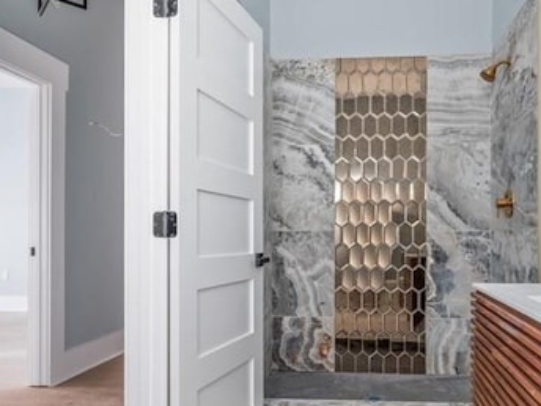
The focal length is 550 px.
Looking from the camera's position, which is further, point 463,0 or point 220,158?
point 463,0

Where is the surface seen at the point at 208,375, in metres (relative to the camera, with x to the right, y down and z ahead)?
(-0.23, 0.64, 2.03)

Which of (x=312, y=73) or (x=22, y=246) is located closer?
(x=312, y=73)

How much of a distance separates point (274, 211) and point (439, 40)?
148 centimetres

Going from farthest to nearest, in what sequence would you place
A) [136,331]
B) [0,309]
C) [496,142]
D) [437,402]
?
1. [0,309]
2. [496,142]
3. [437,402]
4. [136,331]

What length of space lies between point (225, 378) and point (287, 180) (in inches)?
62.3

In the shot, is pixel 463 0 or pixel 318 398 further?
pixel 463 0

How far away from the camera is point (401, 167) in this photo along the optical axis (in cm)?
335

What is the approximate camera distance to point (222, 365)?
7.04 ft

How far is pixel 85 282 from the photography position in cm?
407

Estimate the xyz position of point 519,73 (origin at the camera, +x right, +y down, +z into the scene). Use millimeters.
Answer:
(1222, -635, 2613)

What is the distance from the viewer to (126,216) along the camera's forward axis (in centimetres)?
190

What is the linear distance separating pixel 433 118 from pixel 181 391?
230 cm

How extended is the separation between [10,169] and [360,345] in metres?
5.24

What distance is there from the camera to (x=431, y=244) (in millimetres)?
3274

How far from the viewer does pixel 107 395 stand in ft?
10.9

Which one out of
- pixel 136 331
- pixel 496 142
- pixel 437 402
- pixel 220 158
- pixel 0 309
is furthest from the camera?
pixel 0 309

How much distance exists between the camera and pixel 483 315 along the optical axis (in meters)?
1.60

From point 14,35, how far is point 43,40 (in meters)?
0.29

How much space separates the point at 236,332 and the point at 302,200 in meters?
1.33

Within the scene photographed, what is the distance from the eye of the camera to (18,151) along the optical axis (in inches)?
273

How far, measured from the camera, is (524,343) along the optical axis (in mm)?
1154

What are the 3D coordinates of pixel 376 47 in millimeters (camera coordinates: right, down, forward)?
(669, -960, 3444)
